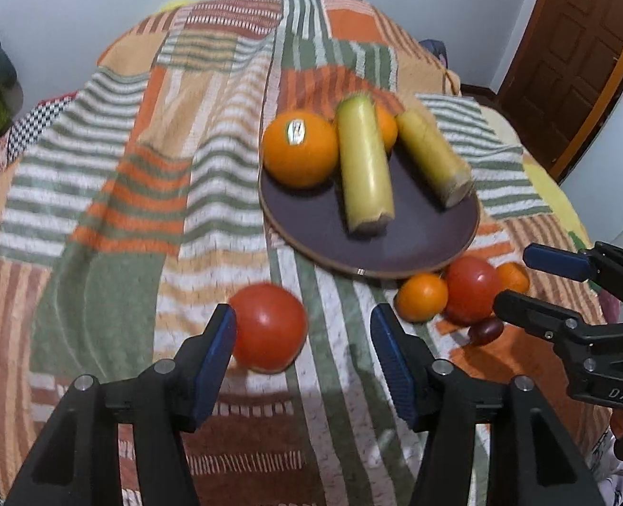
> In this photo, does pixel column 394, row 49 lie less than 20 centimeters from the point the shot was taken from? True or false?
false
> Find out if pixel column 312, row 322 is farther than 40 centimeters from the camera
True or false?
false
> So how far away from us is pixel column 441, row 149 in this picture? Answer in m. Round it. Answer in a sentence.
Pixel column 441, row 149 lies at roughly 0.22 meters from the camera.
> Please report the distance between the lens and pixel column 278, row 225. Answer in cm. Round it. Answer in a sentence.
Pixel column 278, row 225 is at a depth of 20 centimeters.
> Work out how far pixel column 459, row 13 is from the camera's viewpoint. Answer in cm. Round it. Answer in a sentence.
Along the camera's viewing axis, pixel column 459, row 13 is 110 centimeters out.
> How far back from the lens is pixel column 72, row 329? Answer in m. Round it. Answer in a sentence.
Measured from the camera, pixel column 72, row 329 is 0.14 meters away.
